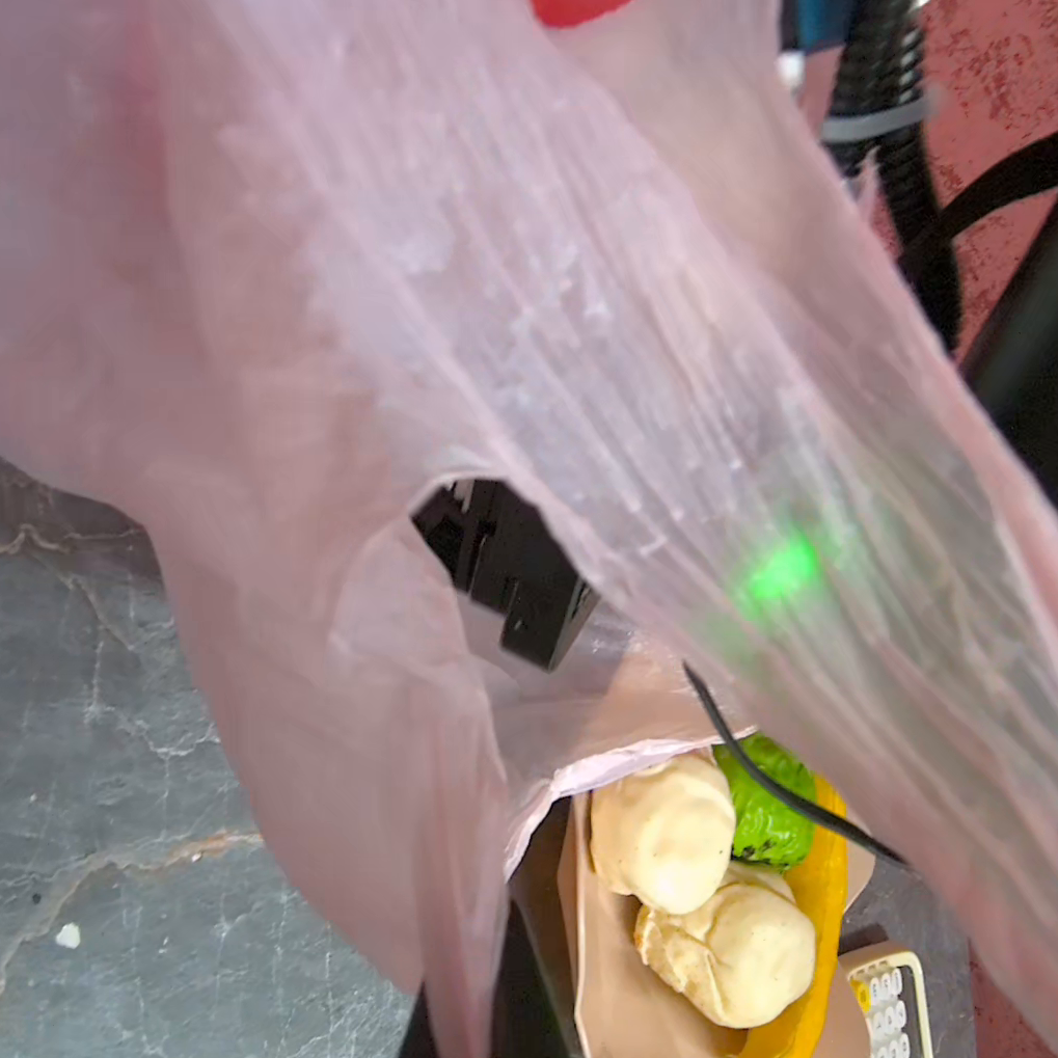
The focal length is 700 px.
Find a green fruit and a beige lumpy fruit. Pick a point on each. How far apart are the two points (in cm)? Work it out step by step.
Green fruit: pixel (771, 834), depth ≈ 33.5 cm
Beige lumpy fruit: pixel (660, 816), depth ≈ 29.8 cm
Gap across the image ≈ 6.6 cm
Depth gap = 33.5 − 29.8 = 3.7 cm
Straight-line distance = √(gap across the image² + depth gap²) = √(6.6² + 3.7²) = 7.6 cm
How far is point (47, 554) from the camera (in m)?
0.216
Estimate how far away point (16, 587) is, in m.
0.209
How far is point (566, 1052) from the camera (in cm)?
6.8
